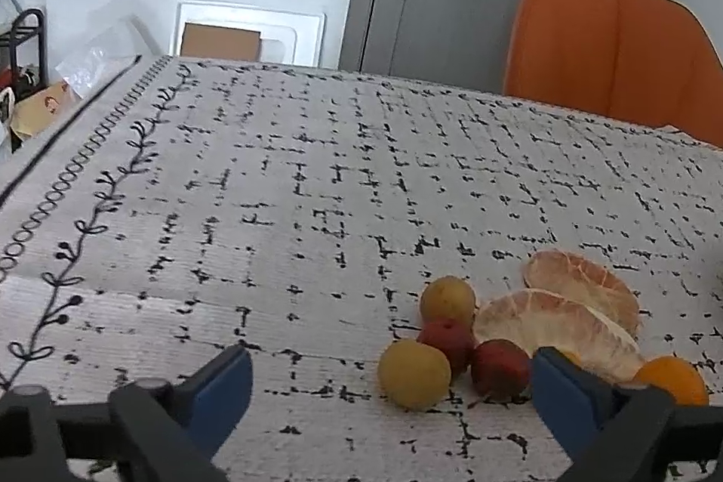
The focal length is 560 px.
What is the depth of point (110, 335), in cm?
20.5
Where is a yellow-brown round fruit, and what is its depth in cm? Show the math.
Location: (414, 371)
Edge pixels: (377, 368), (449, 383)
Size in the image = √((449 - 377)² + (383 - 368)²) = 74 px
Real size ≈ 2.8 cm
Depth = focal length × real size / size in the image = 560 × 2.8 / 74 = 21.2 cm
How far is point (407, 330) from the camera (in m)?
0.251
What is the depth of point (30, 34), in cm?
142.7
